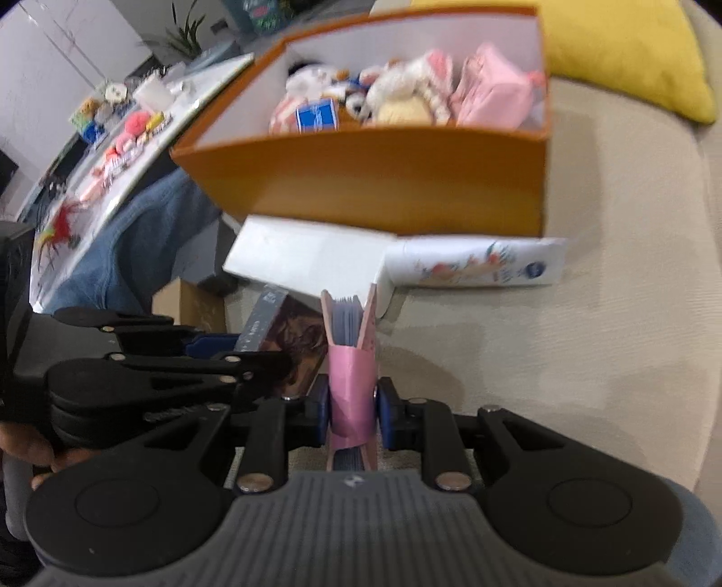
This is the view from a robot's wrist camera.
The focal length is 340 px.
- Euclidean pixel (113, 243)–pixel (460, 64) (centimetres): 39
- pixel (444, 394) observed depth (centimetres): 21
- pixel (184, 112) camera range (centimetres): 66
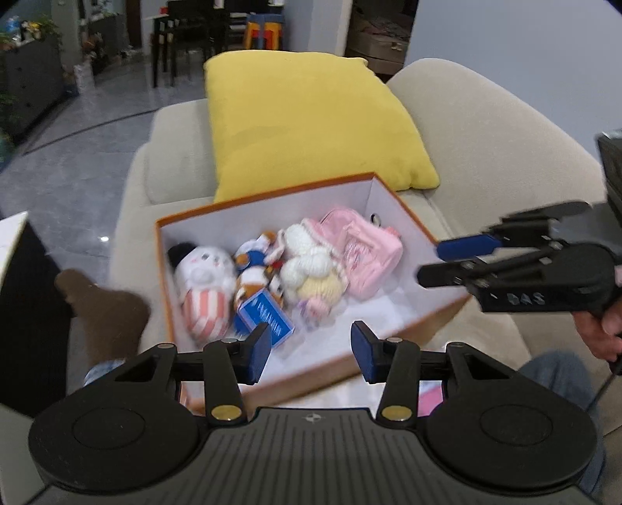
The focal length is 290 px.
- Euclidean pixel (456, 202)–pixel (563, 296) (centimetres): 45
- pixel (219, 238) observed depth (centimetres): 34
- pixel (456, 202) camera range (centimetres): 51
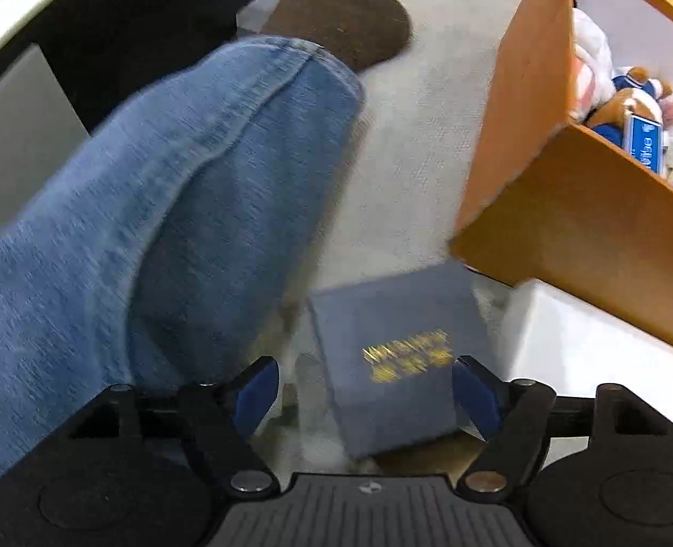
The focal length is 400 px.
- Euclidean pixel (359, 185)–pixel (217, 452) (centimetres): 18
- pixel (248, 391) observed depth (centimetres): 11
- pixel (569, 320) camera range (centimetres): 17
